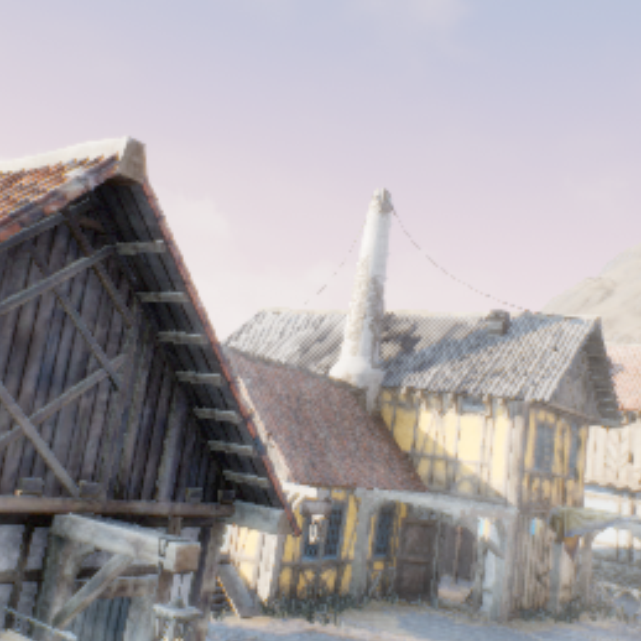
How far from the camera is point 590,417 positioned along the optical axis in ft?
85.7

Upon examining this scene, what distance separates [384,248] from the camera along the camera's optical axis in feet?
83.4

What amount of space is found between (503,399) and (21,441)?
17487mm

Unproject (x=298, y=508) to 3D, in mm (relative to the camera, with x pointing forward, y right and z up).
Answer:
(19199, -550, -4459)

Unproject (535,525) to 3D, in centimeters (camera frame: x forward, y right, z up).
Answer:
(2168, 576, -548)

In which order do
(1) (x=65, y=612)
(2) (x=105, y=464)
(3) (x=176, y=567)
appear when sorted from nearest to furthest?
(3) (x=176, y=567) → (1) (x=65, y=612) → (2) (x=105, y=464)

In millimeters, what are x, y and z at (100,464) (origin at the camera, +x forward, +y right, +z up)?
(7109, -1964, -1265)

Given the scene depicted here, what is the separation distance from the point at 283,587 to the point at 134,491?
485 inches

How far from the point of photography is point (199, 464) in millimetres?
8112

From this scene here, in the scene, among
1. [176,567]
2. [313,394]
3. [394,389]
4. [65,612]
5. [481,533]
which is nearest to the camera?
[176,567]

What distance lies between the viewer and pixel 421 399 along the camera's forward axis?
78.7ft

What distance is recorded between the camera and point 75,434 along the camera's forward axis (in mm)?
6879

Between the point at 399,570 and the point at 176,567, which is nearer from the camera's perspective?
the point at 176,567

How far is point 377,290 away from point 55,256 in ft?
62.0

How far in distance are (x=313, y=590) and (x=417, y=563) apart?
4150mm

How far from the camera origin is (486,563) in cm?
2216

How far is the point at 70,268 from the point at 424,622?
1603cm

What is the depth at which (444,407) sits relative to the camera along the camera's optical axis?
23.8m

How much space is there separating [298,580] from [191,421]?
12.4m

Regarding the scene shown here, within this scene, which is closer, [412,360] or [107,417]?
[107,417]

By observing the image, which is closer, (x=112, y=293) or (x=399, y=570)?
(x=112, y=293)

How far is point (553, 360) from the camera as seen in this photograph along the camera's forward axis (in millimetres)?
23134

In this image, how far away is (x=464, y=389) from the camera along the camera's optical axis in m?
23.1
